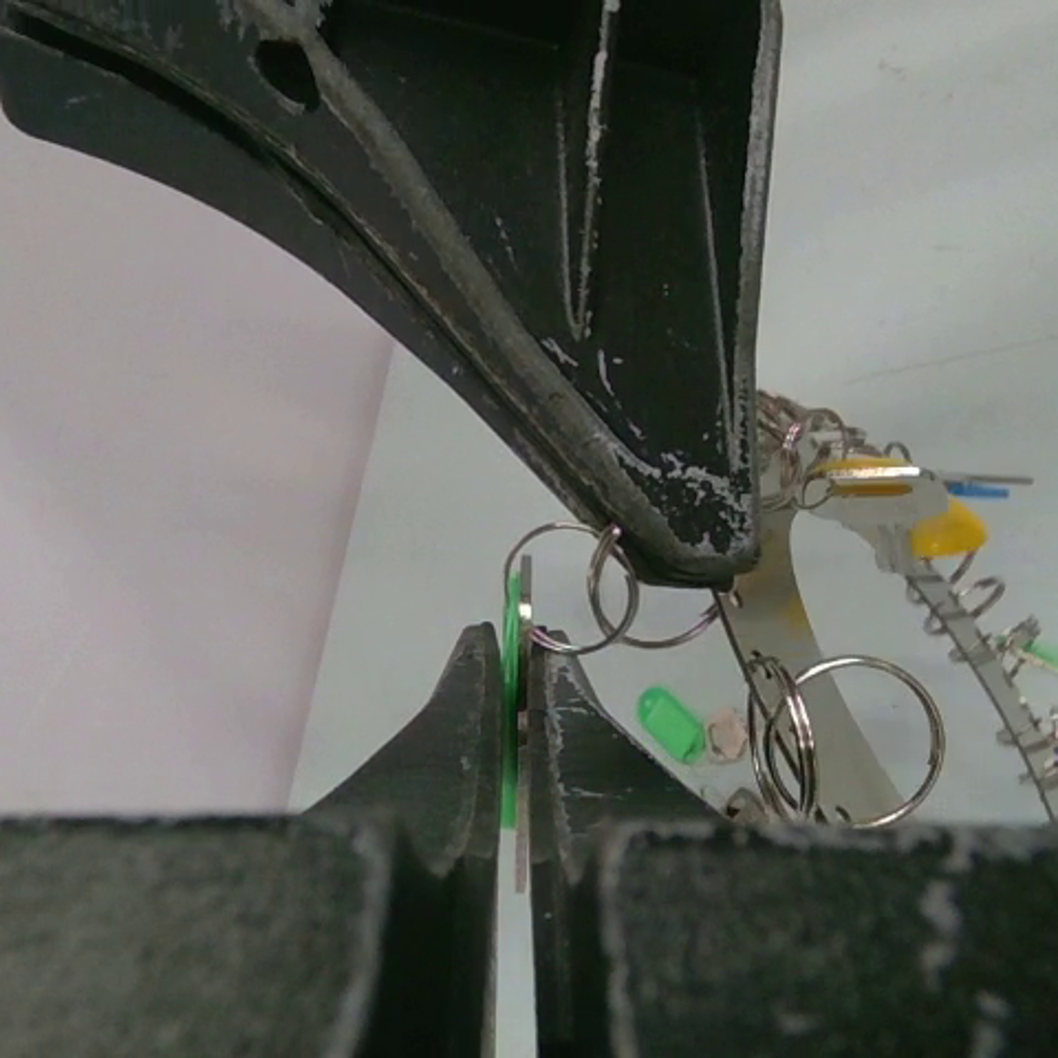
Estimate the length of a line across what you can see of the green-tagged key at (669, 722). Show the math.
Real span: about 4.4 cm
Edges: (642, 695), (701, 754)
Span in pixels = sqrt((701 - 642)^2 + (754 - 695)^2) = 83 px
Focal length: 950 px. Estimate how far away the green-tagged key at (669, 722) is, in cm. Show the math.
Distance from the camera = focal length * real span / span in pixels = 950 * 4.4 / 83 = 50.4 cm
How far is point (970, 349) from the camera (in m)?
0.418
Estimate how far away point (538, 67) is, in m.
0.127
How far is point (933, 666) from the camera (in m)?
0.390
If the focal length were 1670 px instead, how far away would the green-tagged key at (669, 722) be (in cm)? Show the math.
Distance from the camera = focal length * real span / span in pixels = 1670 * 4.4 / 83 = 88.5 cm
